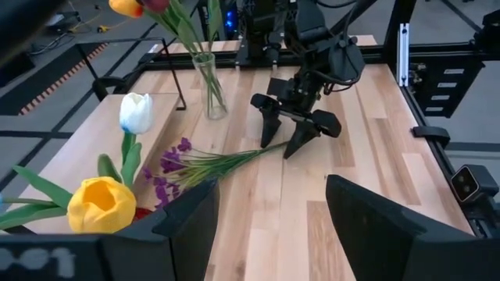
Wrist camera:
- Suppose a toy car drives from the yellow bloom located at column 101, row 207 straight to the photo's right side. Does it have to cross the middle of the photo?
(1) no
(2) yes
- 2
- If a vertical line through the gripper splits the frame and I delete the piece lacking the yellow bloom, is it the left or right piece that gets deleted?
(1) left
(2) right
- 2
